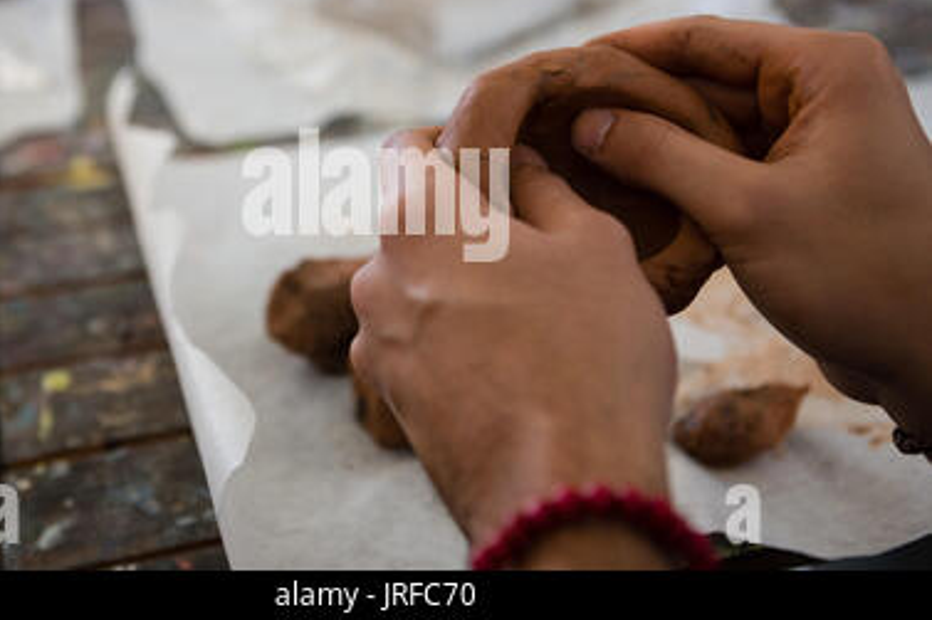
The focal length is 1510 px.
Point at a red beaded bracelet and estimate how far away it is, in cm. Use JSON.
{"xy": [599, 507], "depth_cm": 42.3}
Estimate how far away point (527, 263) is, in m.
0.456
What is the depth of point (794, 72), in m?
0.514
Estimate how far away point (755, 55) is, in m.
0.523
